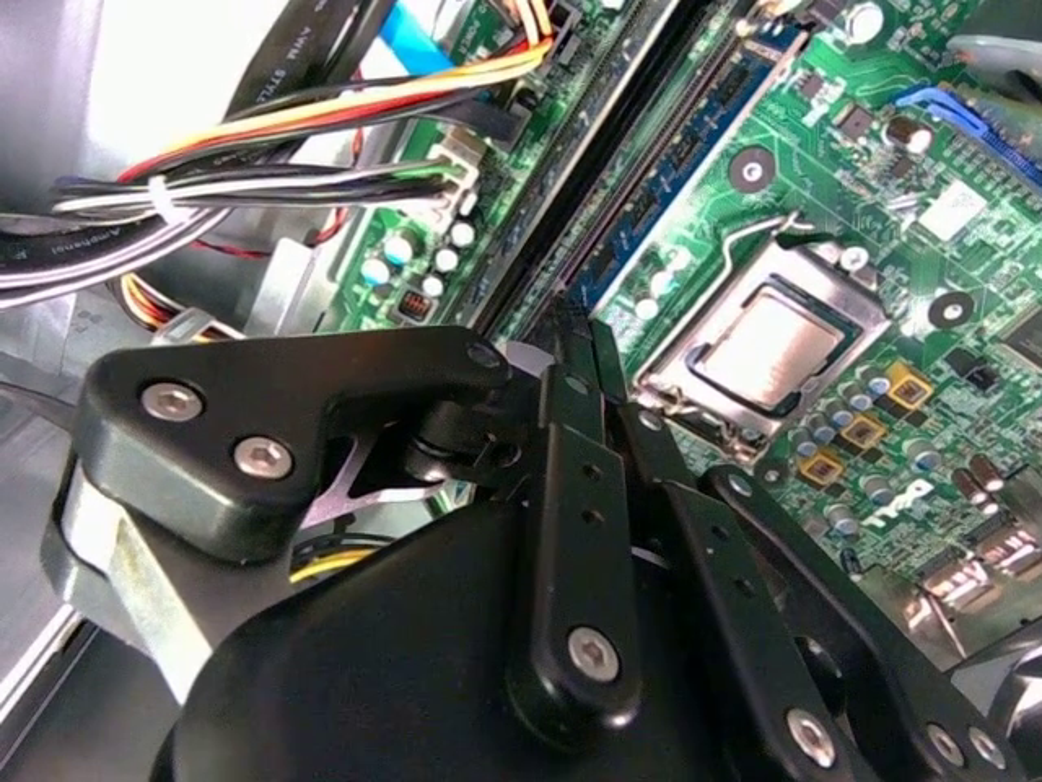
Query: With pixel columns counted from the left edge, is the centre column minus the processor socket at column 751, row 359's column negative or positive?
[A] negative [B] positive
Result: A
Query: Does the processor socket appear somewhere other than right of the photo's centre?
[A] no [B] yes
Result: A
